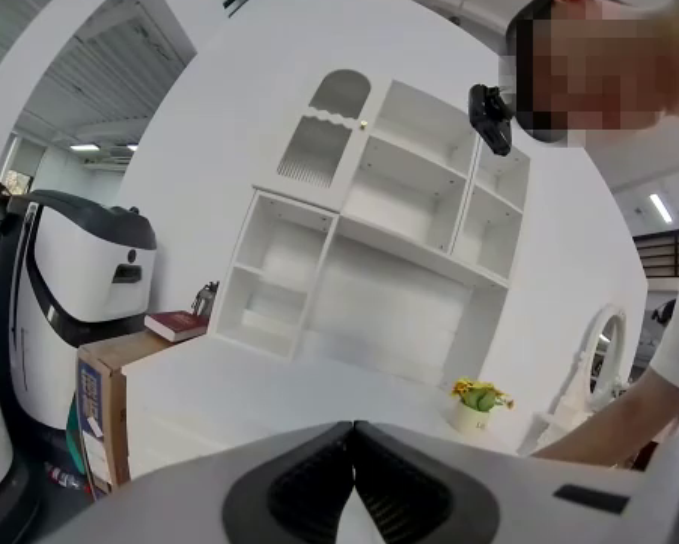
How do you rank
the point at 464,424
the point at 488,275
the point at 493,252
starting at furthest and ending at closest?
the point at 493,252
the point at 488,275
the point at 464,424

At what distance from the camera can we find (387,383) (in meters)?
0.802

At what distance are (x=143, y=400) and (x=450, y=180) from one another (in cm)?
112.0

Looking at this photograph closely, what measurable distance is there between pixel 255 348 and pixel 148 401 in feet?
1.311

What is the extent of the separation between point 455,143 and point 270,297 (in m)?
1.137

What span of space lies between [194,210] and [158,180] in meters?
0.357

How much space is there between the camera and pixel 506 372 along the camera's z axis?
94.5 cm

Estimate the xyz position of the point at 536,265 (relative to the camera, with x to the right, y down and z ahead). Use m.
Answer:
(1.053, -0.072, 0.993)

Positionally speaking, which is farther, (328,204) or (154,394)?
(328,204)

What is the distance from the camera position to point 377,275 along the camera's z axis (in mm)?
1010

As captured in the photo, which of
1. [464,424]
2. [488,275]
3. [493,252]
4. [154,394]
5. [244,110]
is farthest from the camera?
[244,110]

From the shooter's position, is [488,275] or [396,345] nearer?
[488,275]

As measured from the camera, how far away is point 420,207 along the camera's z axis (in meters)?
1.007

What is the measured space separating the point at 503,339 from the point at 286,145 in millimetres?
1280

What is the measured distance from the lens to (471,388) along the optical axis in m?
0.555

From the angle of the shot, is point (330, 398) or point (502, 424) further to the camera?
point (502, 424)

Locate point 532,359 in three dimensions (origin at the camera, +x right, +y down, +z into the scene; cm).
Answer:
(106.7, 44.3, 95.1)

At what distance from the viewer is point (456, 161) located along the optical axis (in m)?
0.925

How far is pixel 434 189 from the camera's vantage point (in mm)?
931

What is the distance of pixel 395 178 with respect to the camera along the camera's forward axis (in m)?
0.978

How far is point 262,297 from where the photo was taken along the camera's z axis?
0.986 metres

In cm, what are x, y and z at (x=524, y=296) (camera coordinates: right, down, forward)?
(96.3, 9.3, 97.8)

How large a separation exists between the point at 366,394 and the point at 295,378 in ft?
0.750
